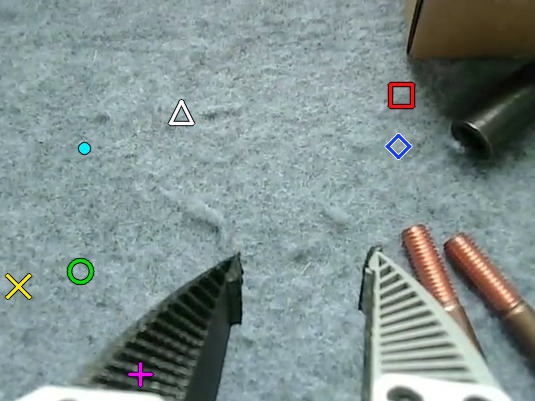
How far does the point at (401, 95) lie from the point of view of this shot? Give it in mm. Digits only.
171
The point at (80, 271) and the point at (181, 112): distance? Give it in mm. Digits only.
79
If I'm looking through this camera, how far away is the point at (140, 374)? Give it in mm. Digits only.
84
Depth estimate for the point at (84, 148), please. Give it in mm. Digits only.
192
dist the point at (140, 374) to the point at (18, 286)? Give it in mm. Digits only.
124
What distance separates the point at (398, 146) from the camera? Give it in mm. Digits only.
166
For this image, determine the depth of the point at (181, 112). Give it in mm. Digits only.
187
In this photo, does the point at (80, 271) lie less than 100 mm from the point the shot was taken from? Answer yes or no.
No
